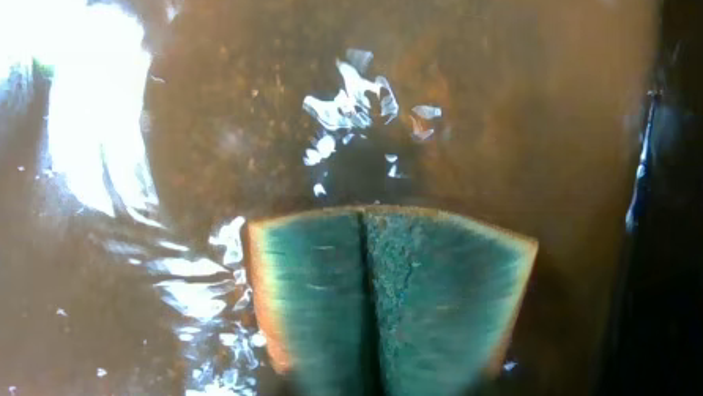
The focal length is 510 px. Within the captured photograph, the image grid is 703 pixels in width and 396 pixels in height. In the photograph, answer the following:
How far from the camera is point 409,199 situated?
107 mm

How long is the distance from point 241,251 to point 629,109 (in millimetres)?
87

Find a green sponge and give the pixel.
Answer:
(386, 306)

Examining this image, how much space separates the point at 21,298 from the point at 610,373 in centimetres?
12.7

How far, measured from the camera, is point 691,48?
9.4cm

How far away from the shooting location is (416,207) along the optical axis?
0.348ft

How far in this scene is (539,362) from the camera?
0.108 metres

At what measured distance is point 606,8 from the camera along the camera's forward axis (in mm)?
105

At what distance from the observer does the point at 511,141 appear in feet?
0.350

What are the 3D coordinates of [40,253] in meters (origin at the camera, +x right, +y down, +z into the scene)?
(-0.066, 0.012, 0.113)

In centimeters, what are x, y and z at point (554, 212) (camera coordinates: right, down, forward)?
(4.3, 0.3, 10.6)

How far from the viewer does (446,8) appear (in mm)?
108

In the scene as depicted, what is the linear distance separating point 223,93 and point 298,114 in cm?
1.6

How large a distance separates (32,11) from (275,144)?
59 mm

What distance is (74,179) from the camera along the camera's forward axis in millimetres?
112
